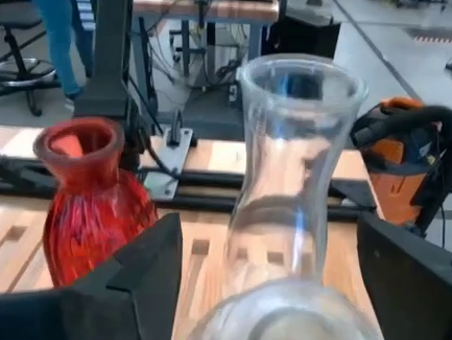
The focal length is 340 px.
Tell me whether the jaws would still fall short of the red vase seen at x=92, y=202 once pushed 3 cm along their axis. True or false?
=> True.
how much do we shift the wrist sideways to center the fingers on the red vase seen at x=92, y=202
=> The sideways correction needed to align the end effector with the red vase seen at x=92, y=202 is 7.7 cm left.
